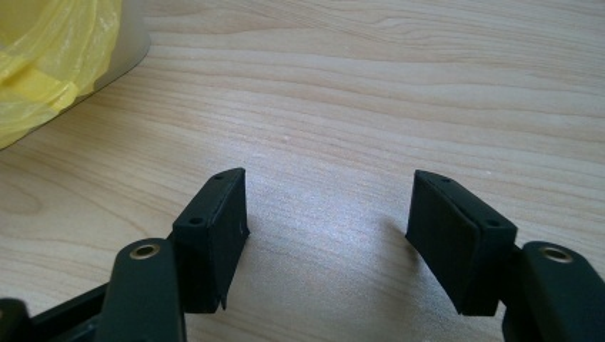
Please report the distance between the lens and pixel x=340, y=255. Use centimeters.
It's roughly 10.5 centimeters from the lens.
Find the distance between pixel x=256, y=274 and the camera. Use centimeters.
The camera is 10.0 centimeters from pixel x=256, y=274.
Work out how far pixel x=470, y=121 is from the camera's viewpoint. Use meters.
Its depth is about 0.140 meters.
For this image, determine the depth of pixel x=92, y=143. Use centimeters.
Depth: 12.4 centimeters.
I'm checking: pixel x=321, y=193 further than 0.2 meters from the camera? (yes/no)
no
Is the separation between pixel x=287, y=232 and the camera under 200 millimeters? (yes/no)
yes
